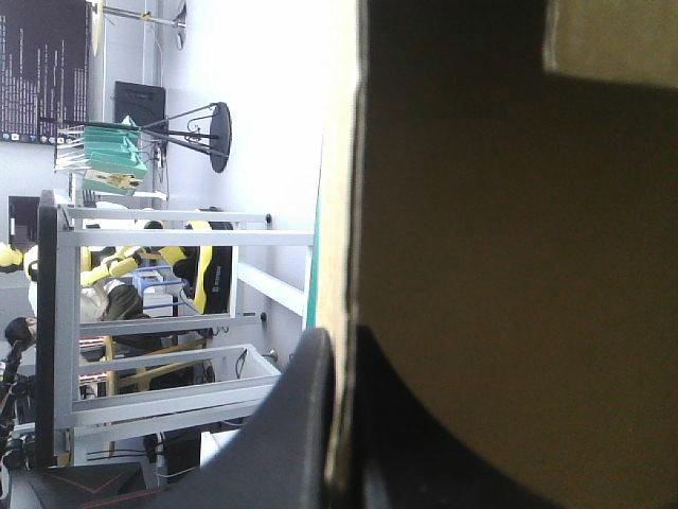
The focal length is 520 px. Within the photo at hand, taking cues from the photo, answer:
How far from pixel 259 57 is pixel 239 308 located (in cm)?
157.0

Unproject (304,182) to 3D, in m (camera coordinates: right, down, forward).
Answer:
(-0.157, -0.236, 2.741)

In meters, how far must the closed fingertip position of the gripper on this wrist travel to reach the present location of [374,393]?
0.034

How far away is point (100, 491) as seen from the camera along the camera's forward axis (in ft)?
5.497

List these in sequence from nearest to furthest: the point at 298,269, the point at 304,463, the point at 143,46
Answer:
the point at 304,463
the point at 298,269
the point at 143,46

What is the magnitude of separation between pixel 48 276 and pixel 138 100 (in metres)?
4.099

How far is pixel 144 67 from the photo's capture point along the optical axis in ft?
17.713

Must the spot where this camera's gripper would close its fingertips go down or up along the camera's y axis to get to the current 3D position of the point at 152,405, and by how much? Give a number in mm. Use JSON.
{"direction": "down", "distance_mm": 632}

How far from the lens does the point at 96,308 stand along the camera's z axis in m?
3.552

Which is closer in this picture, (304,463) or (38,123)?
(304,463)

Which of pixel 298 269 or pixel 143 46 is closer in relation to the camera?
pixel 298 269

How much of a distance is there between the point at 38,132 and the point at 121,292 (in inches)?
84.06

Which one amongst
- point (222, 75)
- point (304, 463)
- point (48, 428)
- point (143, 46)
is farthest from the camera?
point (143, 46)

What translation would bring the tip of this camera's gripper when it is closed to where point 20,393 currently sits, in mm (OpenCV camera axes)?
(-1290, 651, 2055)

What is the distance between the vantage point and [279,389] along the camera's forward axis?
3.49 inches

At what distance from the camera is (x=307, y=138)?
8.944 feet

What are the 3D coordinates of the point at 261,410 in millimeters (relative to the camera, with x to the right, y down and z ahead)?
(-12, 29, 83)

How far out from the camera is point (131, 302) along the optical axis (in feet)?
12.198

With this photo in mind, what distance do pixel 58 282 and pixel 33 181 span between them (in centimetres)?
344.8

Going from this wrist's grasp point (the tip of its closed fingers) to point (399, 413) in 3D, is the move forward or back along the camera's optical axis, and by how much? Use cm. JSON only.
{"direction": "back", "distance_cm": 3.9}

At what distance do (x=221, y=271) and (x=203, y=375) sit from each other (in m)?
0.754

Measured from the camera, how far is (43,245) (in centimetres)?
163.5

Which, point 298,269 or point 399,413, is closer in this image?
point 399,413

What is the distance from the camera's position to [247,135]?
11.369ft

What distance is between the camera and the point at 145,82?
541.5cm

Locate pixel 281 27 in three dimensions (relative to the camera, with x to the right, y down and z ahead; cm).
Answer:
(-30.5, -115.1, 301.5)

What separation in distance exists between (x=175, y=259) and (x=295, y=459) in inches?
160.28
